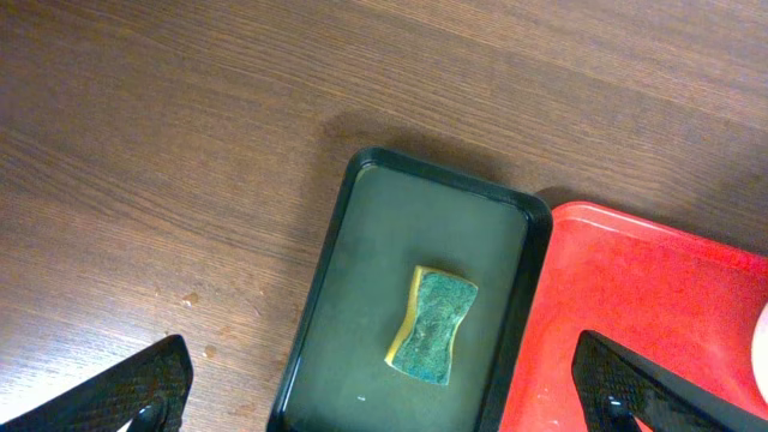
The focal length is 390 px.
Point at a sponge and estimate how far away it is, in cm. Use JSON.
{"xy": [441, 298], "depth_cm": 34.4}
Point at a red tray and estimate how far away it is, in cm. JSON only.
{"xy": [646, 283], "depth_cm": 38.3}
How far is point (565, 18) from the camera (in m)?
0.406
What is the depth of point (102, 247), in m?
0.355
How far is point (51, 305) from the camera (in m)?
0.348
